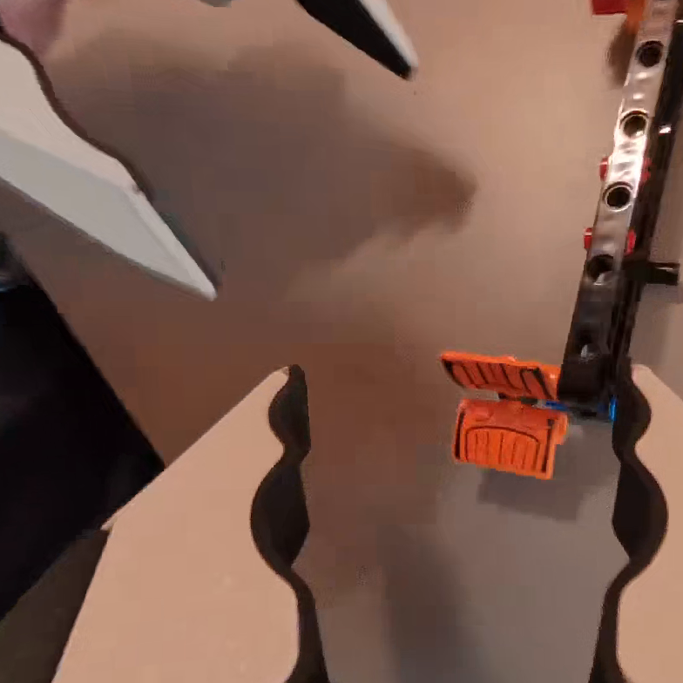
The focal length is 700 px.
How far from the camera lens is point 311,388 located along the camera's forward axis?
19.6cm

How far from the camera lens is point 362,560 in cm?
17.4

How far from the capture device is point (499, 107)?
19.3 cm

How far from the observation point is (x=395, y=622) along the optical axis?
6.47 inches

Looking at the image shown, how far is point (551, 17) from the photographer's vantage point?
0.631 ft

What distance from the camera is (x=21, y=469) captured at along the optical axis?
8.41 inches

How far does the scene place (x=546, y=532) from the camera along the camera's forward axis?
153 millimetres

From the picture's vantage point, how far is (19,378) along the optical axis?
239 mm
